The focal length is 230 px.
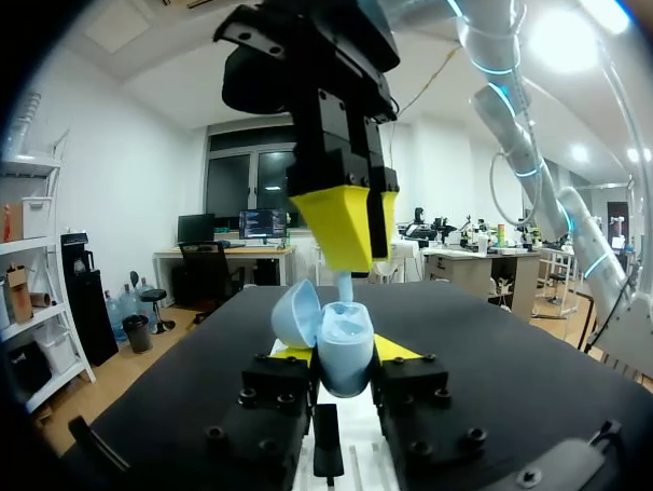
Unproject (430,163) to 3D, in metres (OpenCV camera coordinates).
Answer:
(1.285, -1.041, 2.501)

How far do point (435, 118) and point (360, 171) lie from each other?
327.4 centimetres

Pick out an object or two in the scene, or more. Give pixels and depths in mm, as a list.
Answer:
- small earbud (345, 282): 106 mm

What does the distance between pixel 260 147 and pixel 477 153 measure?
3083 millimetres

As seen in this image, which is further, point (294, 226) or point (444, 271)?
point (294, 226)

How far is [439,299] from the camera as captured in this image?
1.718ft

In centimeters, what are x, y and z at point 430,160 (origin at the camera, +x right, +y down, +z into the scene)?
(128.9, -108.6, 249.9)

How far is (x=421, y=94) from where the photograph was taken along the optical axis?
6.603 ft

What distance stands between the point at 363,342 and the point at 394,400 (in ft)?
0.09

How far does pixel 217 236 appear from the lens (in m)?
2.62

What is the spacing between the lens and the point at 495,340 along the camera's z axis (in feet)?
0.91

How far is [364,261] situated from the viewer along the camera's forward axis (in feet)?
0.29

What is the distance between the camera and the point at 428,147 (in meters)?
2.49

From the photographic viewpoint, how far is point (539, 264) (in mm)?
1350

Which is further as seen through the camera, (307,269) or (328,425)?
(307,269)

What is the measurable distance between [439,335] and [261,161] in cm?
302.3

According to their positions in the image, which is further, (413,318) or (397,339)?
(413,318)

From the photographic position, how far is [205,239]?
236.5 cm
